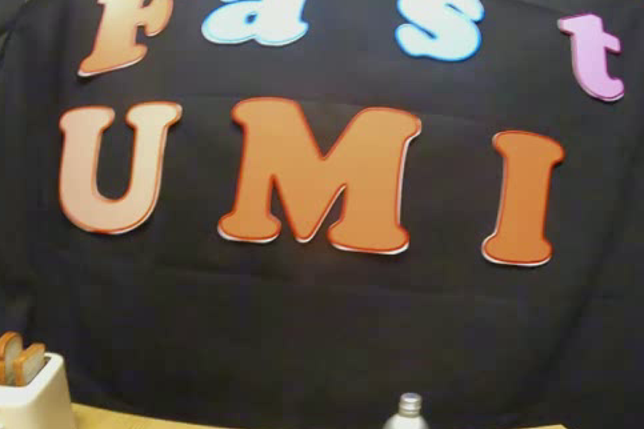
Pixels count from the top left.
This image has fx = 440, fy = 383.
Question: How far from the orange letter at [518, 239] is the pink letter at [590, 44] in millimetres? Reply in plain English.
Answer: Somewhere around 614mm.

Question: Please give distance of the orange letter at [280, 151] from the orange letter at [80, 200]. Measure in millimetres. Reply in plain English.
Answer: 461mm or so.

